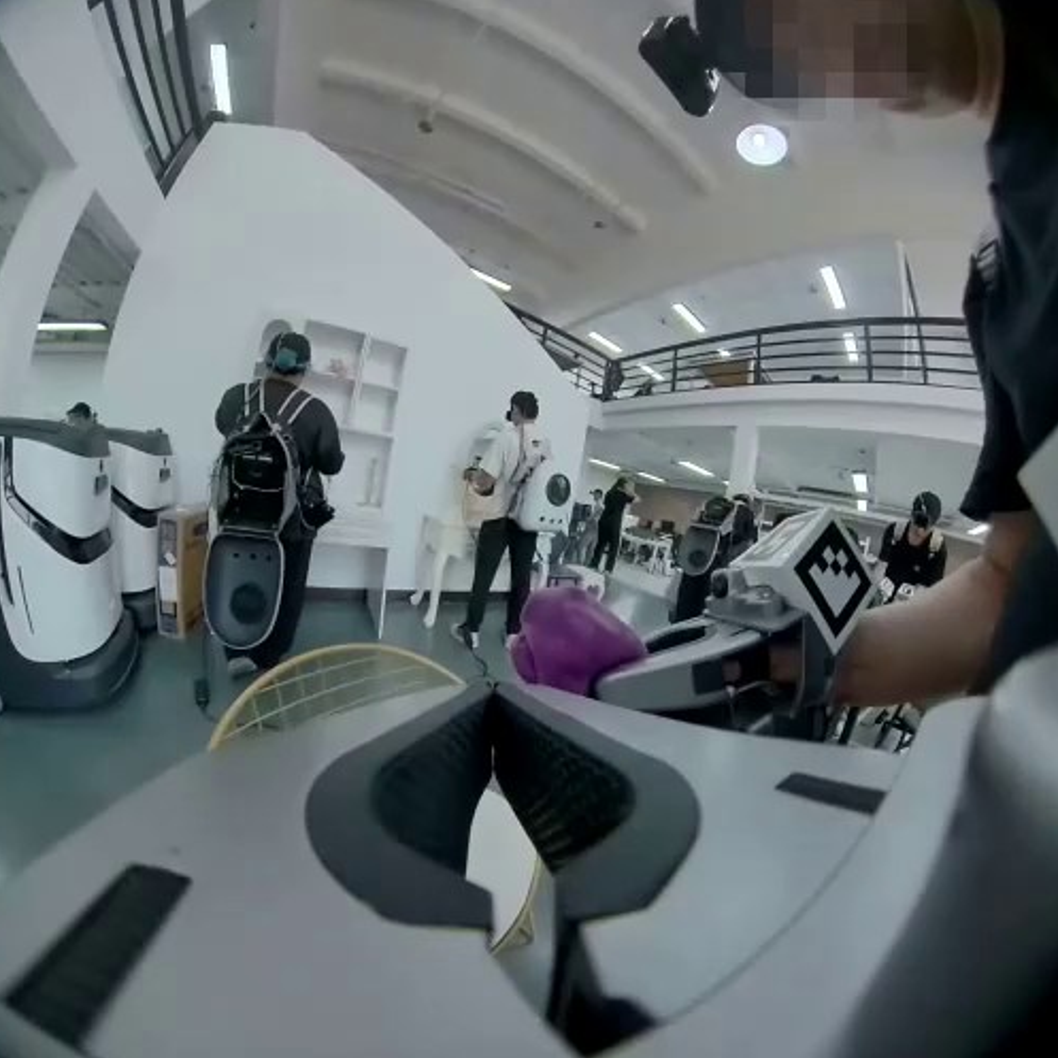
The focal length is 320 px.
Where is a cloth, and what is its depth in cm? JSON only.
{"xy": [571, 639], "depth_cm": 18.3}
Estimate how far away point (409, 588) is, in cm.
253.2
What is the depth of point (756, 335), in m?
2.90
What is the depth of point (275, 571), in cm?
120.0
